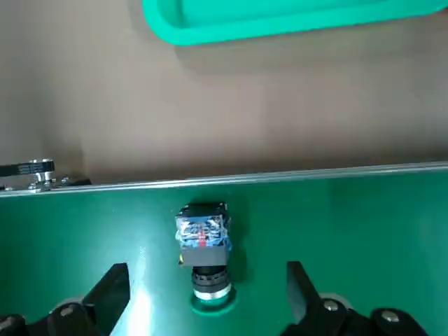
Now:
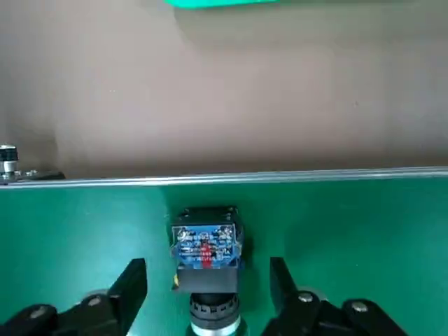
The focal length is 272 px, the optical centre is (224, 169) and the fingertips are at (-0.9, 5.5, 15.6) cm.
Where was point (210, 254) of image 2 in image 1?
[204, 237]
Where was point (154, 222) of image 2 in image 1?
[162, 215]
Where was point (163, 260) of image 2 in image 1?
[171, 243]
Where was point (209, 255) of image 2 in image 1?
[204, 238]
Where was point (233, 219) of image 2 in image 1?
[221, 211]
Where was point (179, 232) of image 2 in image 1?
[181, 222]
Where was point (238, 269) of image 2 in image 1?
[226, 247]
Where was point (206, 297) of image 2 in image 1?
[204, 269]
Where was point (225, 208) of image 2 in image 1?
[217, 204]
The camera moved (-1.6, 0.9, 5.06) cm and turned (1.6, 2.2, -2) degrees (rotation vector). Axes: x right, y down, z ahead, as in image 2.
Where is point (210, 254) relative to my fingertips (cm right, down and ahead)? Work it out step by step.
Same point in image 1: (204, 237)
Lens distortion: small
With the camera's turn undone = (204, 237) rotated by (-1.6, -2.2, 2) degrees = (191, 244)
Disparity in x = 191 - 210 = -19 px
Pixels from centre = 191 - 224 = -33 px
Depth = (focal length × move right - pixels from centre × move ahead) / disparity = (272 × (-1.6) - (-33) × 5.06) / (-19) = (-435.2 - (-166.98)) / (-19) = -268.22 / (-19) = 14.1 cm
Right of the camera = (x - centre x) × depth / focal length = (210 - 224) × 14.1 / 272 = -0.7 cm
Down from the camera = (y - centre y) × depth / focal length = (254 - 169) × 14.1 / 272 = 4.4 cm
Offset = (right, down, depth) - fingertips = (-0.7, 4.4, 14.1) - (-0.9, 5.5, 15.6) = (0.2, -1.1, -1.5) cm
Between the fingers? maybe
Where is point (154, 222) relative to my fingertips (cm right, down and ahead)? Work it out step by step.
Same point in image 1: (162, 215)
Lens distortion: small
With the camera's turn undone = (162, 215) rotated by (-1.6, -2.2, 2) degrees = (149, 221)
Disparity in x = 149 - 154 = -5 px, too small to triangulate
Depth by eye ≈ 17.0 cm
Right of the camera = (x - centre x) × depth / focal length = (154 - 224) × 17.0 / 272 = -4.4 cm
Down from the camera = (y - centre y) × depth / focal length = (222 - 169) × 17.0 / 272 = 3.3 cm
Offset = (right, down, depth) - fingertips = (-4.4, 3.3, 17.0) - (-0.9, 5.5, 15.6) = (-3.5, -2.2, 1.4) cm
Between the fingers? no
